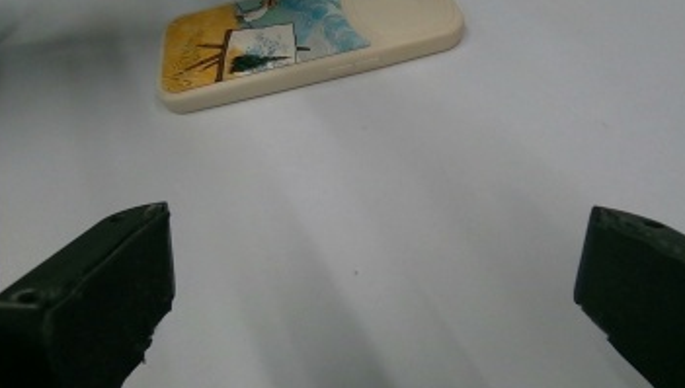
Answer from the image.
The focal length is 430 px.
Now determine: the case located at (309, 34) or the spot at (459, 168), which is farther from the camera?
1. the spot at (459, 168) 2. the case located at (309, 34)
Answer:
2.
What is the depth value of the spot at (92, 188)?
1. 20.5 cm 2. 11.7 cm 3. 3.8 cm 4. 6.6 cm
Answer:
1.
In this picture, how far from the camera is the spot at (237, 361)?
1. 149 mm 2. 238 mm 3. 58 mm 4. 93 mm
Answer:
1.
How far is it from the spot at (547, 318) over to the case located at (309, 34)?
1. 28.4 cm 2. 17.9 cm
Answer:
2.
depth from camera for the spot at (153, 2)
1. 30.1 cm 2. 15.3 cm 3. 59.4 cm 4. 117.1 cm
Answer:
1.
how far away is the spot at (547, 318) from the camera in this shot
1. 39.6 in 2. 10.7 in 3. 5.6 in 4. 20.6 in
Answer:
3.
